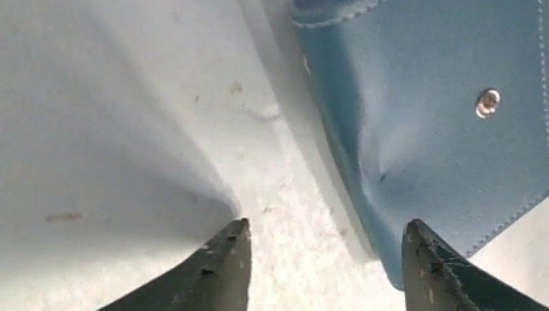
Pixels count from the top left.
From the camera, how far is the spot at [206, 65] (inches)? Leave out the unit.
5
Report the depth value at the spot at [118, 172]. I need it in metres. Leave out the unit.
0.13
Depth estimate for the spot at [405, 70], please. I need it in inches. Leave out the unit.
5
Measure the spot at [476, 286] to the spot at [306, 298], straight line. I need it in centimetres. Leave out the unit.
9
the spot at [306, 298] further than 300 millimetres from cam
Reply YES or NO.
NO
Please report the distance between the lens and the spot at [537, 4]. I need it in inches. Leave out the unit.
6
